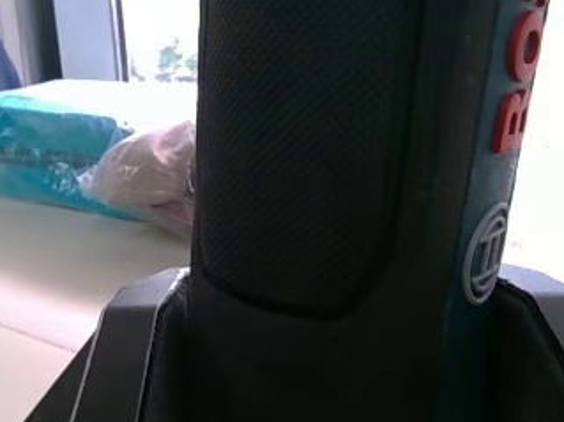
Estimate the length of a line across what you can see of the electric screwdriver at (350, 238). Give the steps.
True size ≈ 3.3 cm
Opposite edges: (195, 232), (504, 244)
Size in the image = √((504 − 195)² + (244 − 232)²) = 309 px
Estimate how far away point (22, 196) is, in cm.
64.1
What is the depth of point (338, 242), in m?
0.068
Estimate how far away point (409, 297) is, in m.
0.069
